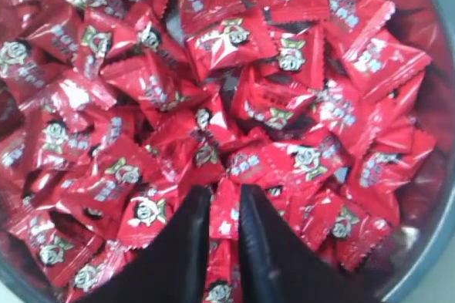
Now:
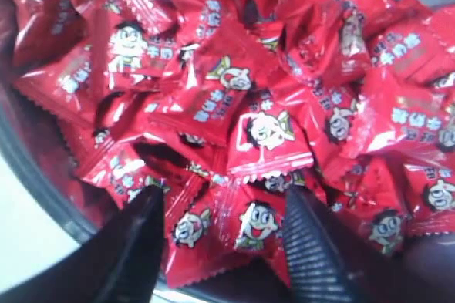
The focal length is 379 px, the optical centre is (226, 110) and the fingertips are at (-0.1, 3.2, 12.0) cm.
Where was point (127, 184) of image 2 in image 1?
[40, 241]
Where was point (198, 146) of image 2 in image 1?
[98, 217]
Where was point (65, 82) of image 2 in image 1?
[4, 157]
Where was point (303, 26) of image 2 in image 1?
[171, 149]
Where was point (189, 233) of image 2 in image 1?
[85, 280]
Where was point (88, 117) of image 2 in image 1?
[19, 183]
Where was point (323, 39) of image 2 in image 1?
[183, 159]
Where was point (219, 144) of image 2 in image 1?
[113, 217]
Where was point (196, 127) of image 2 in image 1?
[96, 204]
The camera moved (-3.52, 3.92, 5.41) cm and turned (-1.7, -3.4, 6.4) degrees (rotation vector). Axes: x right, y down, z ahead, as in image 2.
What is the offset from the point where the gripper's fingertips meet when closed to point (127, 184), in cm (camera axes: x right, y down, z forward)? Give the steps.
Match in image 1: (40, 241)
Lens distortion: small
With the camera's turn undone = (40, 241) rotated by (1.7, 3.4, -6.4) degrees = (83, 243)
Disparity in y = 243 - 184 = 59 px
Pixels from centre = 243 - 110 = 133 px
Depth = (focal length · move down - pixels from centre · move ahead) / disparity = (379 · 3.92 - 133 · 5.41) / 59 = (1485.68 - 719.53) / 59 = 766.15 / 59 = 13.0 cm
Right of the camera = (x - centre x) · depth / focal length = (127 - 226) · 13.0 / 379 = -3.4 cm
Down from the camera = (y - centre y) · depth / focal length = (184 - 110) · 13.0 / 379 = 2.5 cm
Offset = (right, down, depth) - fingertips = (-3.4, 2.5, 13.0) - (-0.1, 3.2, 12.0) = (-3.3, -0.7, 1.0) cm
Would closing now pinch that exact spot? maybe
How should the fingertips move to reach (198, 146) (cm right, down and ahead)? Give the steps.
Match in image 1: (98, 217)
Lens distortion: small
With the camera's turn undone = (98, 217) rotated by (1.7, 3.4, -6.4) degrees = (135, 215)
Disparity in y = 215 - 146 = 69 px
Pixels from centre = 215 - 110 = 105 px
Depth = (focal length · move down - pixels from centre · move ahead) / disparity = (379 · 3.92 - 105 · 5.41) / 69 = (1485.68 - 568.05) / 69 = 917.63 / 69 = 13.3 cm
Right of the camera = (x - centre x) · depth / focal length = (198 - 226) · 13.3 / 379 = -1.0 cm
Down from the camera = (y - centre y) · depth / focal length = (146 - 110) · 13.3 / 379 = 1.3 cm
Offset = (right, down, depth) - fingertips = (-1.0, 1.3, 13.3) - (-0.1, 3.2, 12.0) = (-0.9, -1.9, 1.3) cm
Would closing now pinch that exact spot? no
